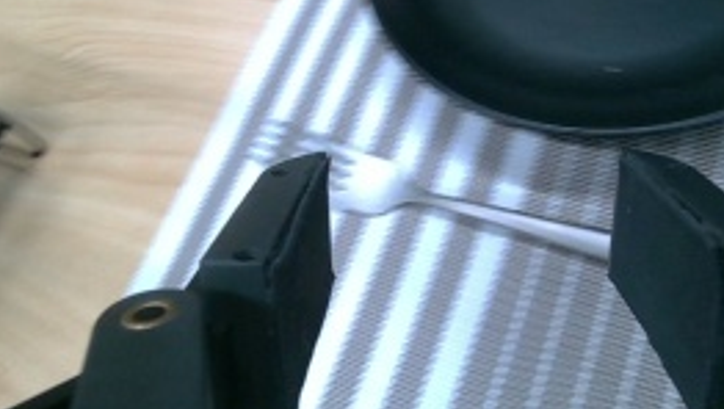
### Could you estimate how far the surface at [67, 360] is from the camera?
about 271 mm

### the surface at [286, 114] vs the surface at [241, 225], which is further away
the surface at [286, 114]

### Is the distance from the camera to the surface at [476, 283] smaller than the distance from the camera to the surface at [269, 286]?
no

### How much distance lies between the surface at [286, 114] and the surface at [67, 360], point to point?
about 138 mm

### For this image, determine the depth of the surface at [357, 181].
about 244 mm

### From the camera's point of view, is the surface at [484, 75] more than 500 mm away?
no

